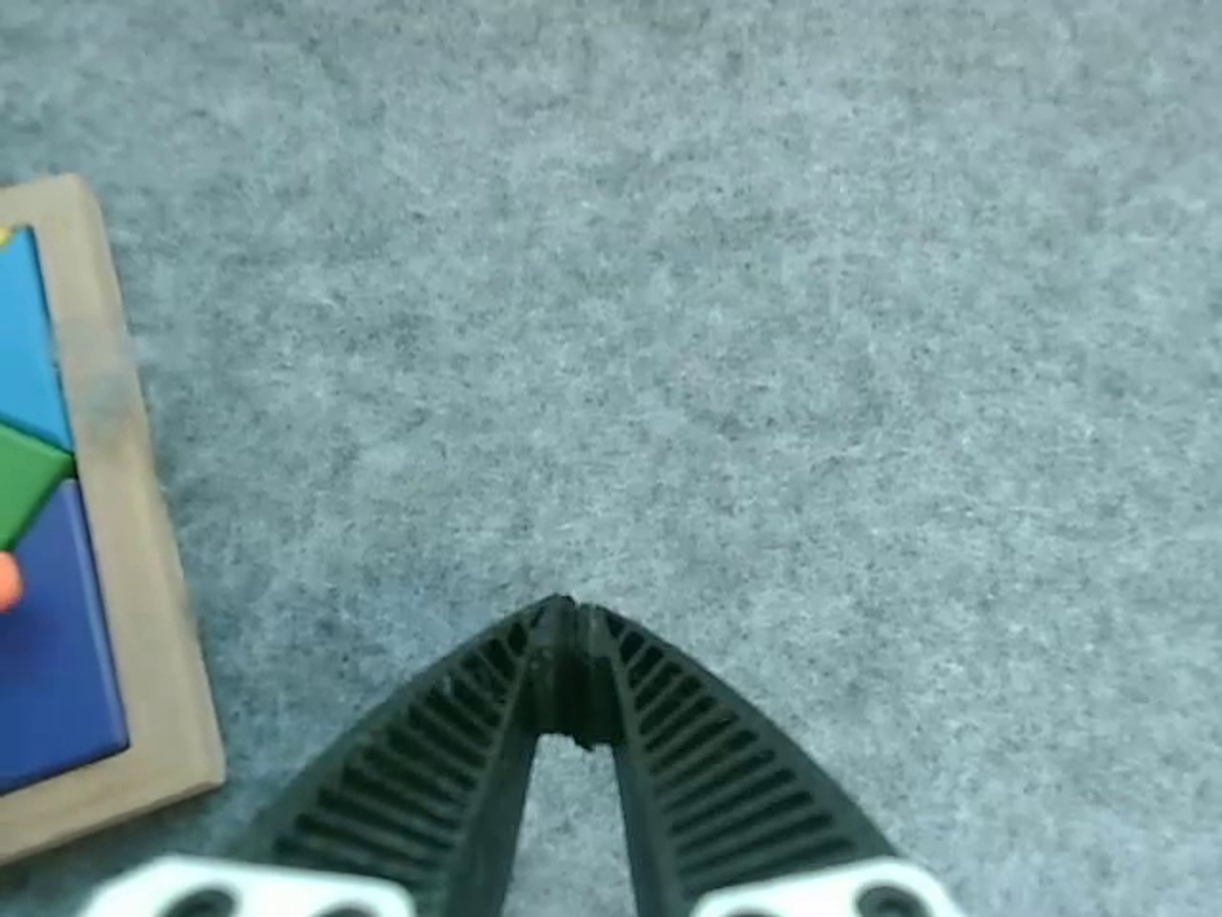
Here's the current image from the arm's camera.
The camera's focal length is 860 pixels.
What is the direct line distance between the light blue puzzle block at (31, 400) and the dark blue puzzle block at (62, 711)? roughly 0.055m
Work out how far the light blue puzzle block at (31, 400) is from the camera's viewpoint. roughly 0.151m
